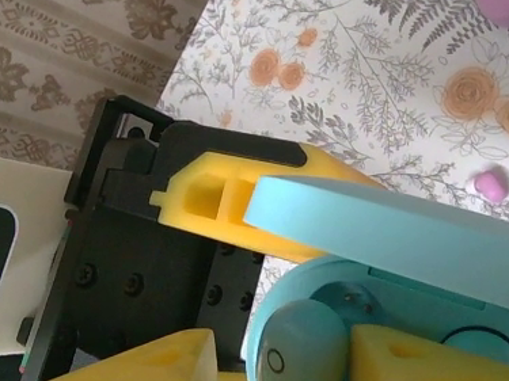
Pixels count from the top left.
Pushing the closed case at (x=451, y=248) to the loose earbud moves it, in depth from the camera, farther
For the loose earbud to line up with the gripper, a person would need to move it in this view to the left.
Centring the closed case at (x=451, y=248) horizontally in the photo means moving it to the left.
